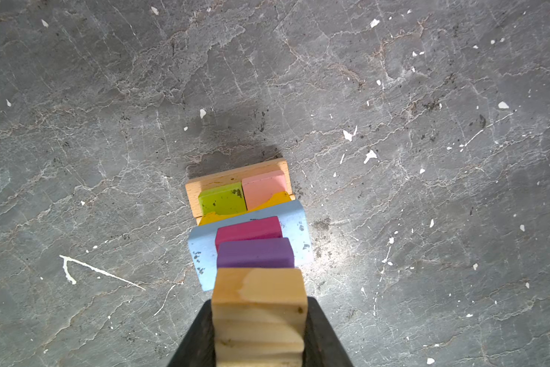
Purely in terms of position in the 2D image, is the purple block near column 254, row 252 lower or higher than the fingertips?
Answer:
In the 2D image, the purple block near column 254, row 252 appears higher than the fingertips.
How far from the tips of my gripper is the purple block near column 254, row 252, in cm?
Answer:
The fingertips are 2 centimetres from the purple block near column 254, row 252.
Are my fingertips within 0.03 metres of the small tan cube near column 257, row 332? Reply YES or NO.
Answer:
YES.
